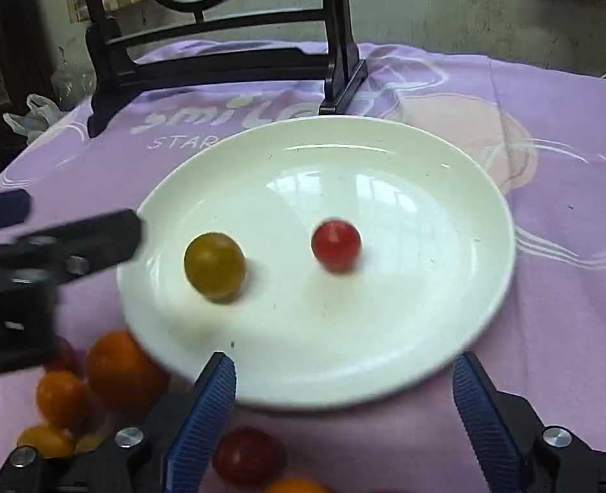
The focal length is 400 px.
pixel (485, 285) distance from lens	20.0 cm.
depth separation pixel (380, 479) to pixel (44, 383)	2.9 cm.
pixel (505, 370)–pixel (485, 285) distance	4.9 cm.
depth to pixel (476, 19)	80.5 cm.
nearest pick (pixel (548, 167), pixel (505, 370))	Pixel (505, 370).
